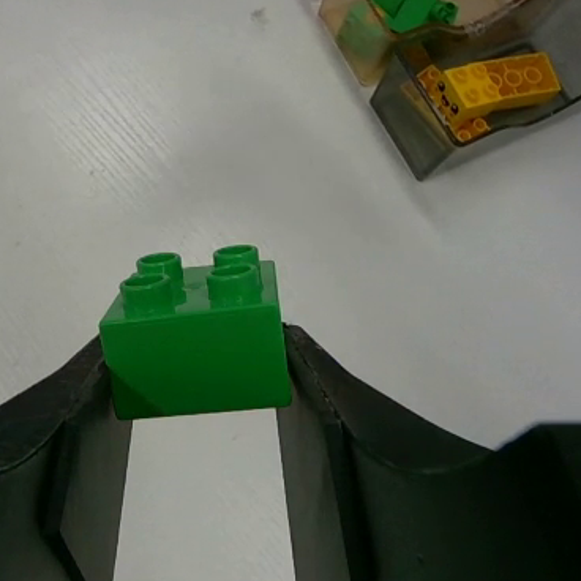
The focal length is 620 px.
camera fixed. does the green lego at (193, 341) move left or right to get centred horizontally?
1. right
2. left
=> 1
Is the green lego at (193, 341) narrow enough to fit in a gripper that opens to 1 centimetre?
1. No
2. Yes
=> 1
